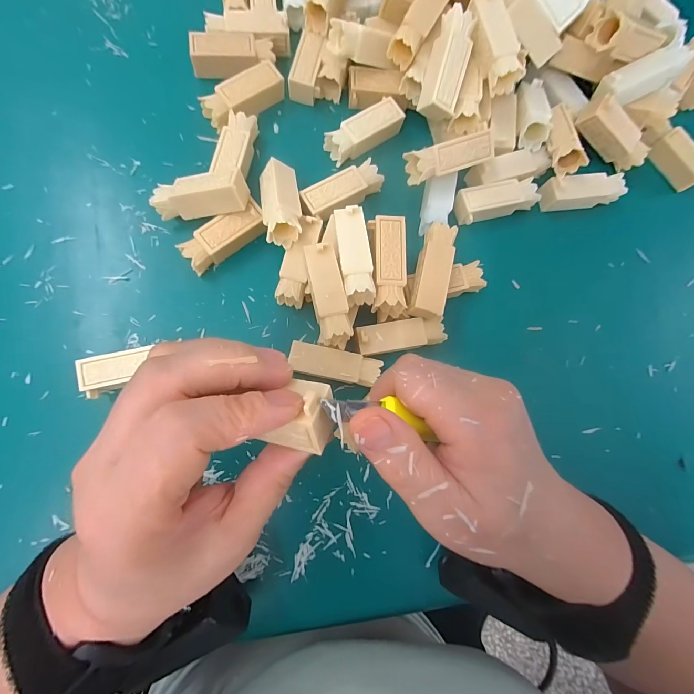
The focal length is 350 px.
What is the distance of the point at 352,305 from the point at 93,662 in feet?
0.67

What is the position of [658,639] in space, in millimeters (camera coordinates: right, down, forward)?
(180, 169, 202)

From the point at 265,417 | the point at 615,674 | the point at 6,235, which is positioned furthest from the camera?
the point at 6,235

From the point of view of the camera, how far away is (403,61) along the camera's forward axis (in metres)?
0.26

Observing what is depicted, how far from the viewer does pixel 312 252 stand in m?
0.22

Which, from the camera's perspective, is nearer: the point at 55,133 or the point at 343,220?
the point at 343,220

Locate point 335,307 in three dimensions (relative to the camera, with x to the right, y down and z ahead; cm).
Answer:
(-0.7, -2.4, 21.5)

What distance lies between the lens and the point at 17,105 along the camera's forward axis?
9.87 inches

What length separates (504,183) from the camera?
0.27m

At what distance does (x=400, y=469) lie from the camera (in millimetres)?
131

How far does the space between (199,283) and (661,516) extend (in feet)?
1.27

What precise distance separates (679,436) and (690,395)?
0.115 ft

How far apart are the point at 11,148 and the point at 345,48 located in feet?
0.81

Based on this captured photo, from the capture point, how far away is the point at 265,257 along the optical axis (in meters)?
0.26

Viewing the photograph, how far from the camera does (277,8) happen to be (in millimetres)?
268

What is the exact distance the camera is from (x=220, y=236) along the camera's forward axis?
234 millimetres

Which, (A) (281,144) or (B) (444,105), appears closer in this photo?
(B) (444,105)

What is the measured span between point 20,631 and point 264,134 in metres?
0.31

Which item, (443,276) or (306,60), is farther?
(306,60)

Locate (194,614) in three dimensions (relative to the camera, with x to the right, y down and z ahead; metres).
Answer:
(-0.078, 0.137, 0.175)

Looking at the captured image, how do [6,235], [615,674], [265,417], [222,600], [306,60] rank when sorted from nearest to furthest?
[265,417] < [222,600] < [615,674] < [6,235] < [306,60]

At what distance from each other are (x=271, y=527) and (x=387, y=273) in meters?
0.18

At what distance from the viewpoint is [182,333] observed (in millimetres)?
237
